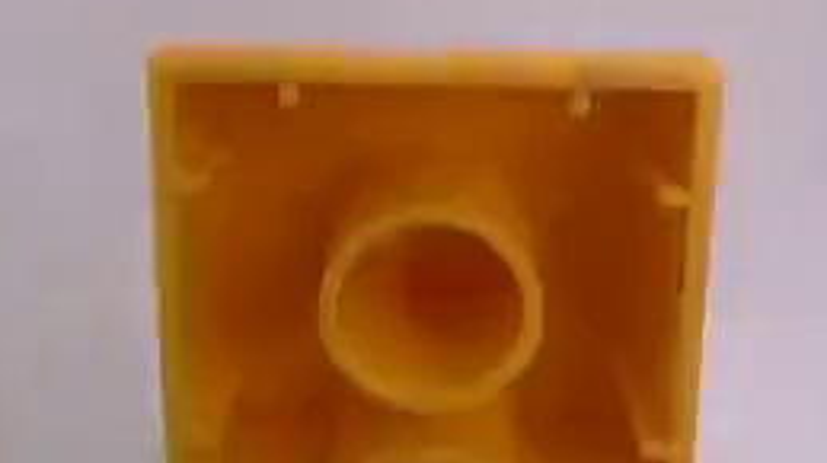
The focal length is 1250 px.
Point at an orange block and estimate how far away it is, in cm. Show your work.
Position in the image: (435, 435)
Opposite edges: (167, 448), (694, 448)
Apparent size = 694 - 167 = 527 px
True size ~ 3.2 cm
Distance from the camera = focal length * true size / apparent size = 1250 * 3.2 / 527 = 7.6 cm
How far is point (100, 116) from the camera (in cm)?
34.0
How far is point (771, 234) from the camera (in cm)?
34.2
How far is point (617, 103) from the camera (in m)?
0.07
